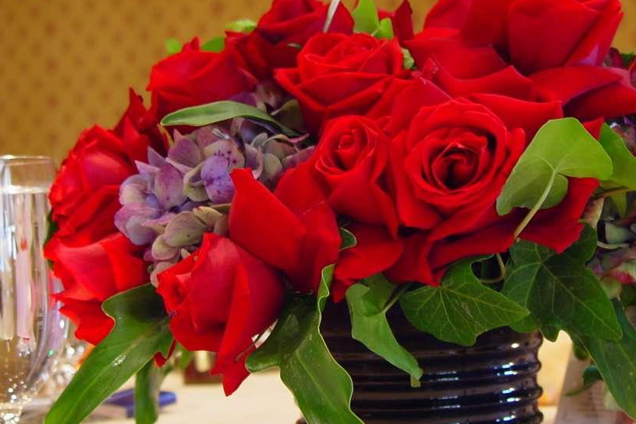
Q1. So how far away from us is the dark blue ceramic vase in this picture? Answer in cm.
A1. 88.1 cm.

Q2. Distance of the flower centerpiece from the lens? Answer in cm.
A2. 78.5 cm.

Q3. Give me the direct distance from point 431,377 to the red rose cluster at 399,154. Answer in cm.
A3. 14.3 cm.

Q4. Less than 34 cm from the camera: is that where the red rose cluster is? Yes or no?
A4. No.

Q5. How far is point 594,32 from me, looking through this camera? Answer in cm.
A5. 83.1 cm.

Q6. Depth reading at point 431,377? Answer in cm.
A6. 87.9 cm.

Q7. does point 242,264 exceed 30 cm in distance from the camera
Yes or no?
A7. Yes.

